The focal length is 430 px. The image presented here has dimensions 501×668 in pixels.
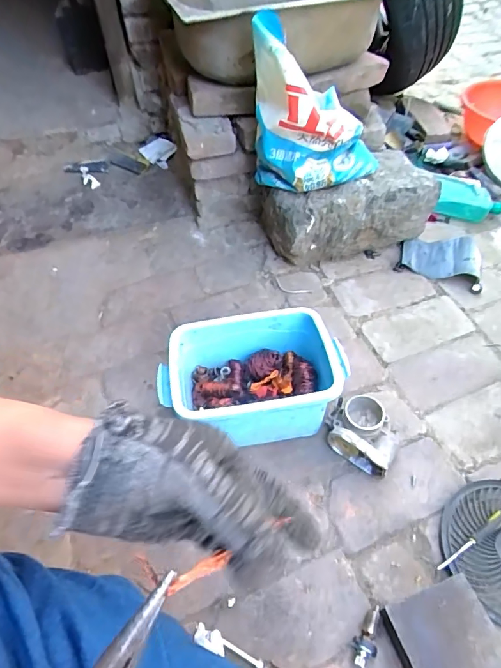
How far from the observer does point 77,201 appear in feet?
4.016

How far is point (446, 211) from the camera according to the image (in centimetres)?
110.3

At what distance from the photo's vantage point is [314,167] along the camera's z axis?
0.874 metres

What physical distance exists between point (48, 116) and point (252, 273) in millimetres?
927

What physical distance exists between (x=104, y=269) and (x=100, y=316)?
17.5 cm

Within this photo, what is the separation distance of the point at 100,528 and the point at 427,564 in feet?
1.864

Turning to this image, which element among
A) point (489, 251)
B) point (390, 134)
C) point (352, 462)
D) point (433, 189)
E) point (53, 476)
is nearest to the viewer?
point (53, 476)

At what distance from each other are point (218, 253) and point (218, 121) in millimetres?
299

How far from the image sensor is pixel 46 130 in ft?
4.144

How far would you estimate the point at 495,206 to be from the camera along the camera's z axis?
1.108 meters

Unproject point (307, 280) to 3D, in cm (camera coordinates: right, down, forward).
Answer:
(13.3, -12.7, 100.4)

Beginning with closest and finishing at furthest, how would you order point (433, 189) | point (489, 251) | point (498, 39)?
point (433, 189) → point (489, 251) → point (498, 39)

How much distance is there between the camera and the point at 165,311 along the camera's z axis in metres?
0.956

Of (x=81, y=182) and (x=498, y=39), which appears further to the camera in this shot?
(x=498, y=39)

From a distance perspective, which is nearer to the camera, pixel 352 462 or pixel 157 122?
pixel 352 462

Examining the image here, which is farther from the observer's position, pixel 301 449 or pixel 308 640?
pixel 301 449

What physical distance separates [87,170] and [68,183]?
70 mm

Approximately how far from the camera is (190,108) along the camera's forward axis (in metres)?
0.966

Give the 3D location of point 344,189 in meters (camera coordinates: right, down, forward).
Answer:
(0.199, -0.308, 0.912)

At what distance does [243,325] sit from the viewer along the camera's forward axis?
0.756 meters

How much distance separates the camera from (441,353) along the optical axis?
86.0 cm

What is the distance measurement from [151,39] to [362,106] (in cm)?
57.9

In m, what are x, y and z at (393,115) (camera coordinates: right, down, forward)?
(0.419, -0.639, 1.251)
